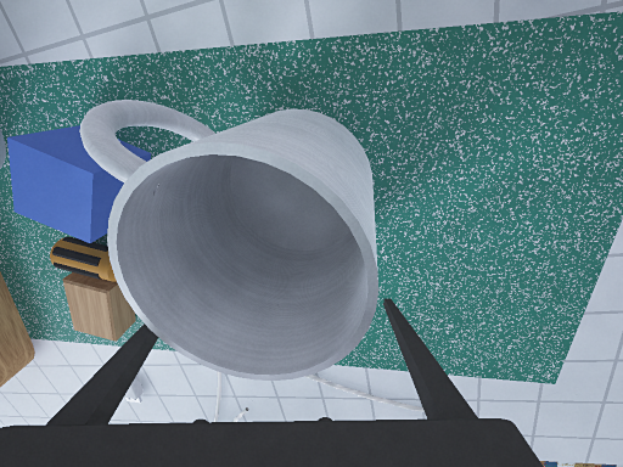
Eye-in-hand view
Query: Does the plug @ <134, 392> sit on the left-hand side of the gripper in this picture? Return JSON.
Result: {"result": true}
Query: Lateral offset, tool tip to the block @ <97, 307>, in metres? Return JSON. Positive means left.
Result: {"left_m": 0.131}
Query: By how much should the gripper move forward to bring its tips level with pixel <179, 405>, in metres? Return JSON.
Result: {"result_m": 0.079}
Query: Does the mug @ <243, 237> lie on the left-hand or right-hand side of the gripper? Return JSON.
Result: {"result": "left"}
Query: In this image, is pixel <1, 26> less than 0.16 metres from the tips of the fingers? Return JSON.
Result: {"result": false}
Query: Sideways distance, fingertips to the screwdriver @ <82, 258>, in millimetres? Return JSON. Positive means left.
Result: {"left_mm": 133}
